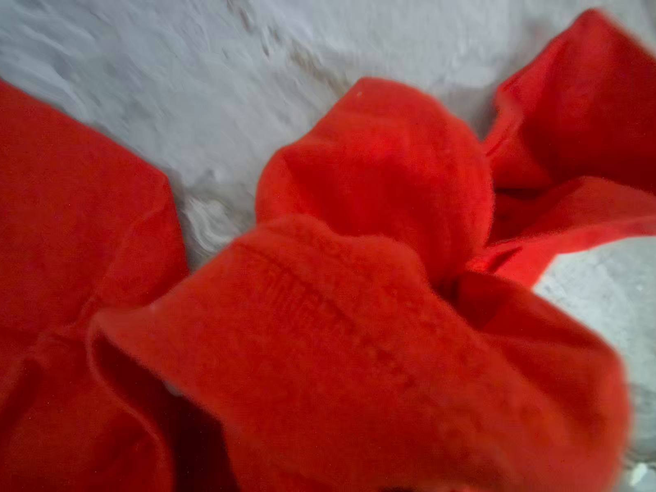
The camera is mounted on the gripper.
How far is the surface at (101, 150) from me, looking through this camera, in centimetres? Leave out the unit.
13.0

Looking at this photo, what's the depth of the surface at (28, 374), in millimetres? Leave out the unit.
119

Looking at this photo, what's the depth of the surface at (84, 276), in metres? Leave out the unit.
0.127

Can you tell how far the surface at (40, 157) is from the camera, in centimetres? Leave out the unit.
12.7

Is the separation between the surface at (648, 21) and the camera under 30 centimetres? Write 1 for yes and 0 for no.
1

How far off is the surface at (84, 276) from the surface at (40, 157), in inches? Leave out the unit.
2.1

